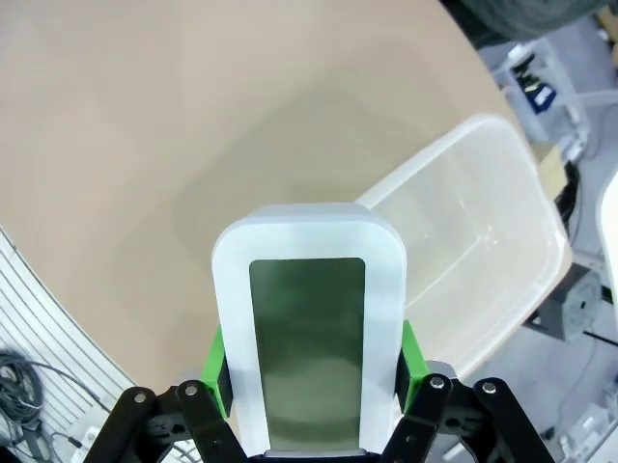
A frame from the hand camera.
At what distance from the camera does the spot at pixel (78,323) appear?
about 35.6 centimetres
At what distance from the camera does the spot at pixel (125,171) appear?
about 33.3 centimetres
At what distance from the camera does the spot at pixel (394,151) appear?
about 37.6 centimetres
At what distance from the camera does the spot at pixel (56,449) appear?
about 51.7 centimetres
At what distance from the camera does the spot at pixel (446,126) appear?
about 38.0 centimetres
At what distance from the camera does the spot at pixel (231,46) appear?
about 32.5 centimetres
